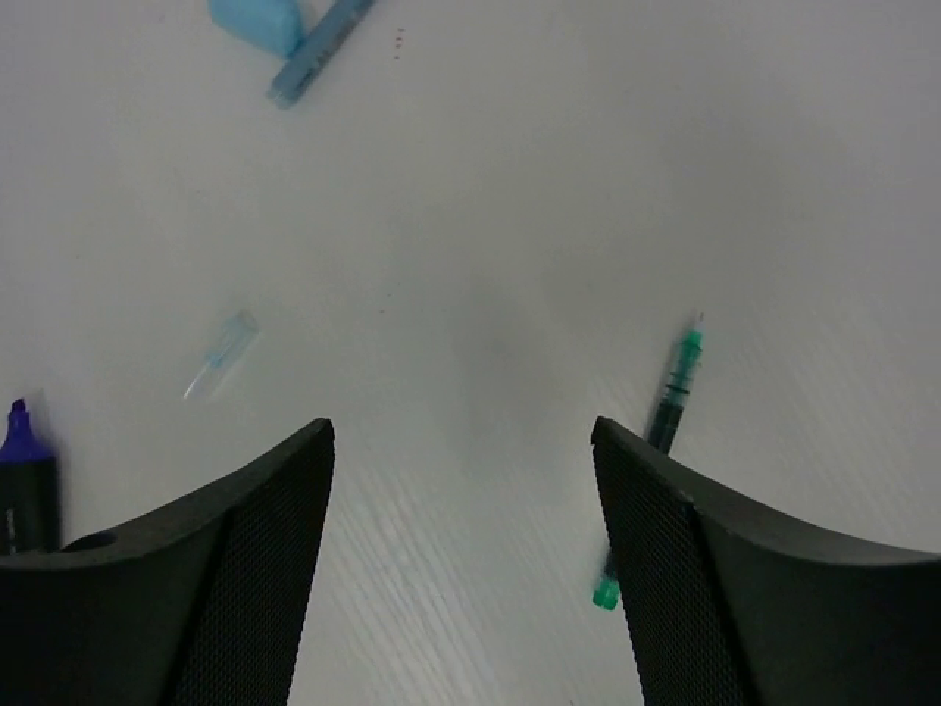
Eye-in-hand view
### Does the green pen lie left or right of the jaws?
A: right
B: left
A

